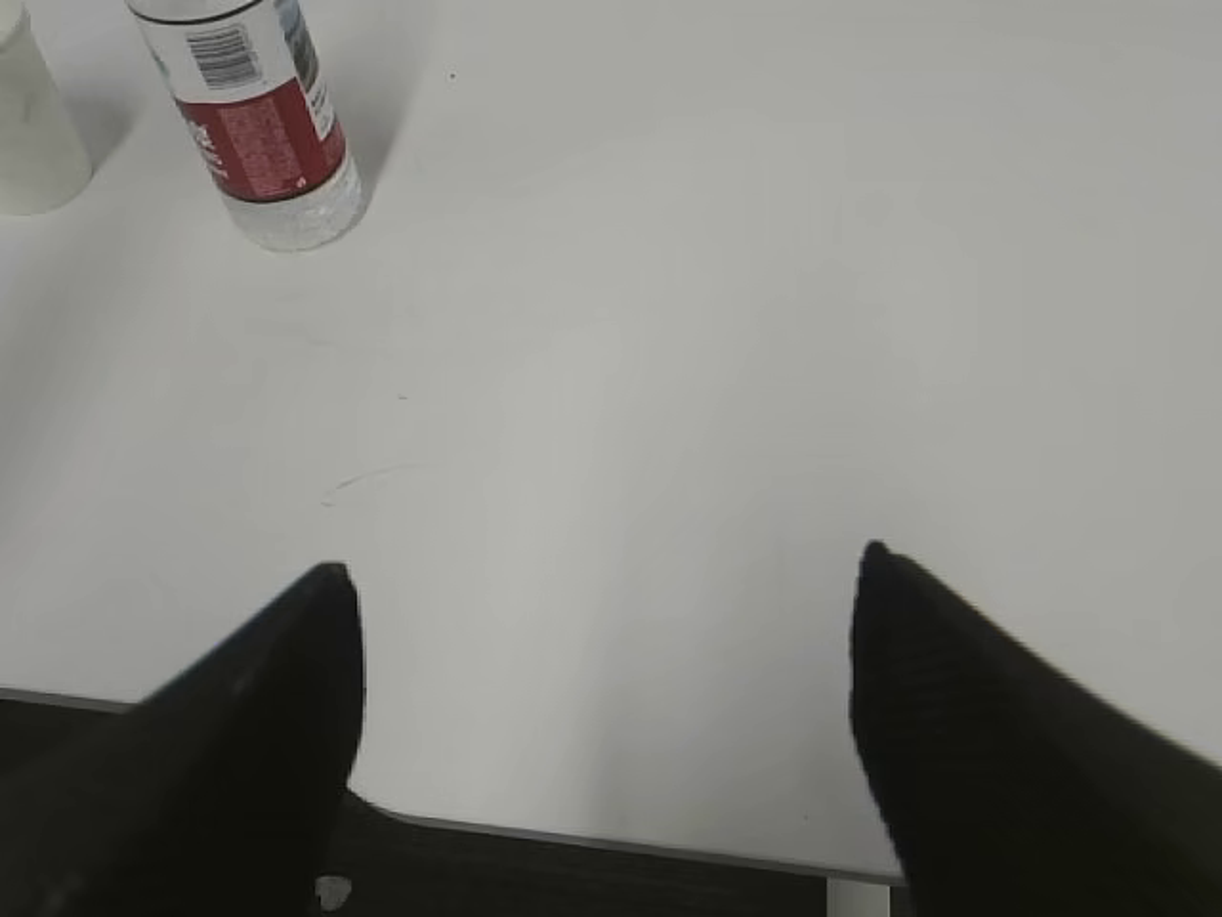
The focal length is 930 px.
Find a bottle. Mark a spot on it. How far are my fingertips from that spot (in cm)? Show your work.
Where the fingertips would meet: at (606, 620), depth: about 12.1 cm
Bottle: at (258, 125), depth: about 38.5 cm
Forward = object depth - fingertip depth = 38.5 - 12.1 = 26.4 cm
Right of the fingertips: about -14.5 cm
Down from the fingertips: about -14.7 cm
Total distance = sqrt(forward^2 + right^2 + down^2) = sqrt(26.4^2 + (-14.5)^2 + (-14.7)^2) = 33.5 cm
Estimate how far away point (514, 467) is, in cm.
37.6
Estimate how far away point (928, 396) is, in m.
0.389
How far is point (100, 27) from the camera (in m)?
0.560
